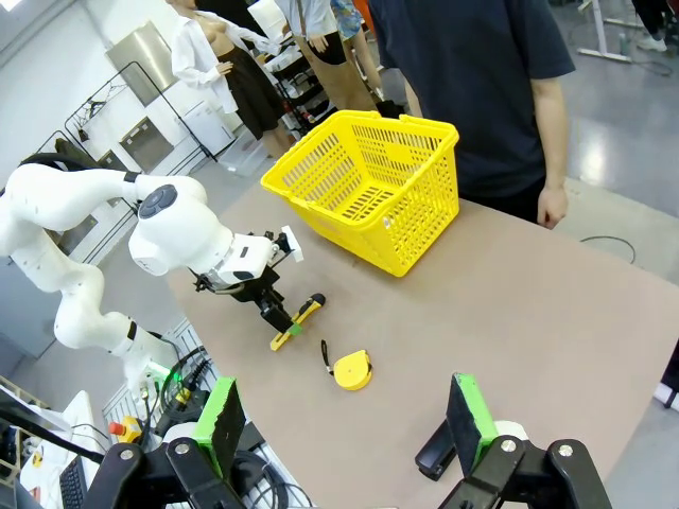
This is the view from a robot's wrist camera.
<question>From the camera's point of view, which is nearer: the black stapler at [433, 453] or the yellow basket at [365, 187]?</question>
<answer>The black stapler.</answer>
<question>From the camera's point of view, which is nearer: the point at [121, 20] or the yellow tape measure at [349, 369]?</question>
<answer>The yellow tape measure at [349, 369].</answer>
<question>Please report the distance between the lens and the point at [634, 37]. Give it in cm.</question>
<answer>It's about 229cm away.</answer>
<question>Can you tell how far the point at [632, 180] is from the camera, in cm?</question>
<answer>It's about 159cm away.</answer>
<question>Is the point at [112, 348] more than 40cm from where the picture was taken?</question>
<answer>yes</answer>
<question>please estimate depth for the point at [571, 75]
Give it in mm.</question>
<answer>Around 2338mm.</answer>
